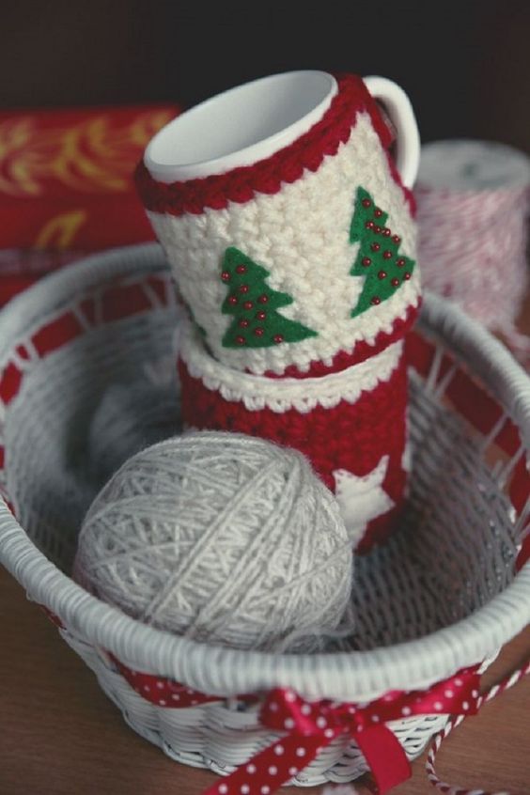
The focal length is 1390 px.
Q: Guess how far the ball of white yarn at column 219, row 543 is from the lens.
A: 19.2 inches
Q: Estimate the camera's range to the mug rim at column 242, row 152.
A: 19.8 inches
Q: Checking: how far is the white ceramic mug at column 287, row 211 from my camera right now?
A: 20.0 inches
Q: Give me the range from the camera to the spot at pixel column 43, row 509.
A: 24.7 inches
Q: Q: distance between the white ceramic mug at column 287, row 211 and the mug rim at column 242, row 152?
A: 1.1 inches
